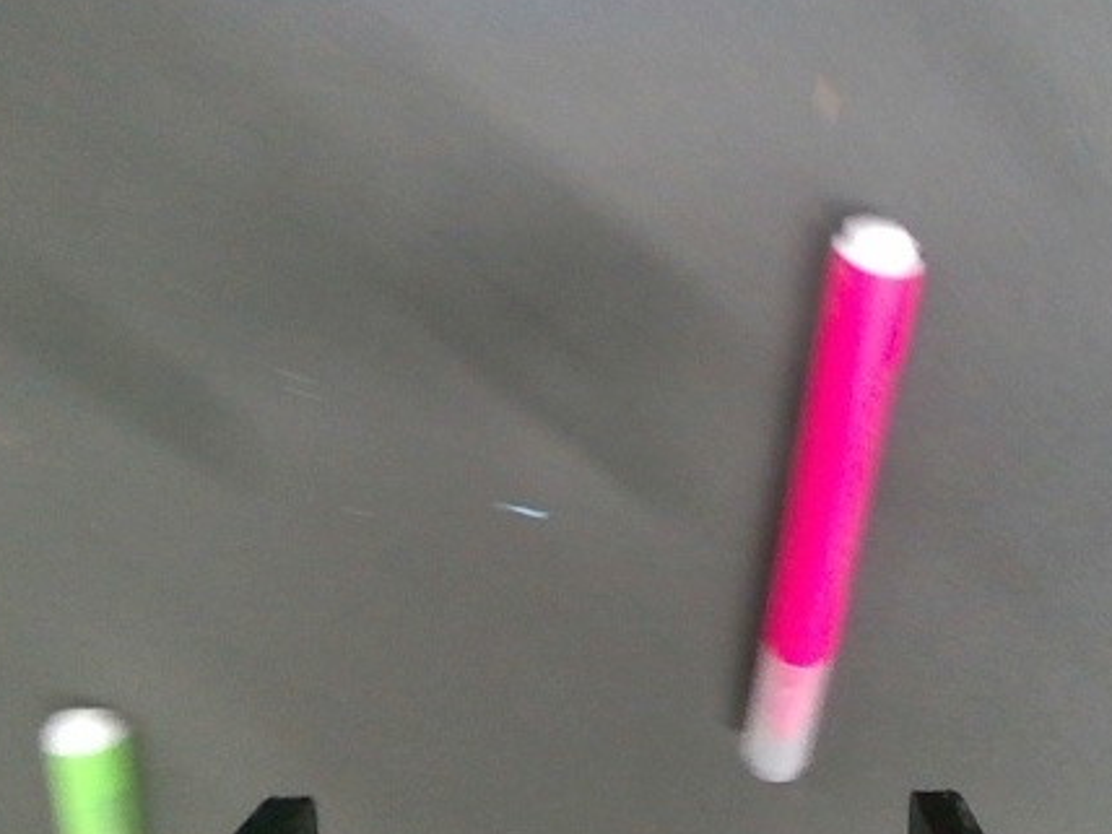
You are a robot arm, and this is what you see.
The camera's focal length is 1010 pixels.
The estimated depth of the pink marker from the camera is 7 inches.
